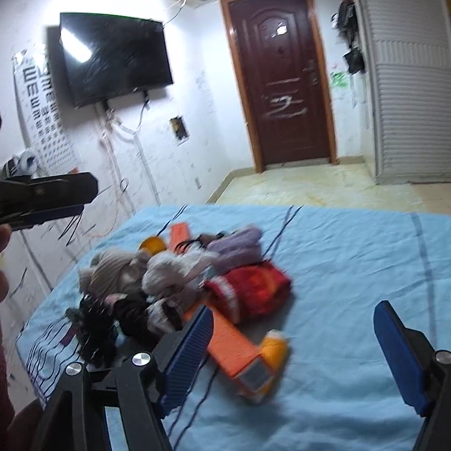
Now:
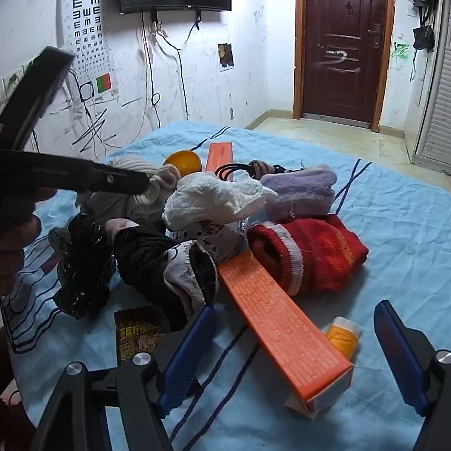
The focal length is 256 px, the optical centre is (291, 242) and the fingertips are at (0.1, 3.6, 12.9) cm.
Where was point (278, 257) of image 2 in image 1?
[219, 299]
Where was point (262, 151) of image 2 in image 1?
[213, 221]
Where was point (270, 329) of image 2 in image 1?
[218, 347]
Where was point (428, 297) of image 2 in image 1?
[350, 302]
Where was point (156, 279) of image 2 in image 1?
[144, 327]
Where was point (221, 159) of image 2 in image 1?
[180, 237]
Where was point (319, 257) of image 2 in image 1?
[249, 292]
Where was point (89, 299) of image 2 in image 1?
[103, 353]
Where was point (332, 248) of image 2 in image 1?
[260, 284]
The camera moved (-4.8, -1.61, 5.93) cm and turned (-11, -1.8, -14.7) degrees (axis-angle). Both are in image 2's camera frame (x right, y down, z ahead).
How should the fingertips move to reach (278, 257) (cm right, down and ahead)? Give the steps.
Match in image 1: (219, 299)
Lens distortion: too large to triangulate
Depth ≈ 14.4 cm
Right of the camera = (x - centre x) × depth / focal length = (278 - 291) × 14.4 / 256 = -0.7 cm
Down from the camera = (y - centre y) × depth / focal length = (257 - 242) × 14.4 / 256 = 0.8 cm
From the fingertips = (right, down, depth) - fingertips = (-0.7, 0.8, 14.4) - (0.1, 3.6, 12.9) = (-0.8, -2.8, 1.5) cm
Between the fingers? no
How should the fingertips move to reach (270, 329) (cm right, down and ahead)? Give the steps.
Match in image 1: (218, 347)
Lens distortion: too large to triangulate
Depth ≈ 10.5 cm
Right of the camera = (x - centre x) × depth / focal length = (270 - 291) × 10.5 / 256 = -0.9 cm
Down from the camera = (y - centre y) × depth / focal length = (329 - 242) × 10.5 / 256 = 3.6 cm
From the fingertips = (right, down, depth) - fingertips = (-0.9, 3.6, 10.5) - (0.1, 3.6, 12.9) = (-1.0, 0.0, -2.4) cm
Between the fingers? yes
